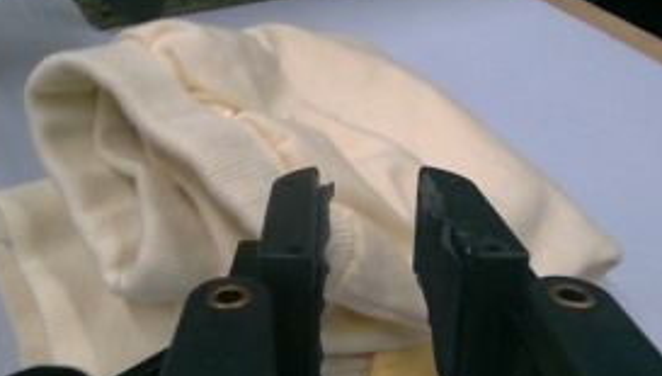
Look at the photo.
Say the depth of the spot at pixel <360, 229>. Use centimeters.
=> Approximately 12.5cm.
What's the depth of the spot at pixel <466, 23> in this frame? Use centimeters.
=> Approximately 39.2cm.
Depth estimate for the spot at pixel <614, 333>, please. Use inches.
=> Approximately 2.5in.
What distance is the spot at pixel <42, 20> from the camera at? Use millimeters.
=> Approximately 314mm.
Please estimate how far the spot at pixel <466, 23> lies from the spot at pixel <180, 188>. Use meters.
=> Approximately 0.316m.
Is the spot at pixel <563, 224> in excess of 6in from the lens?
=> Yes.
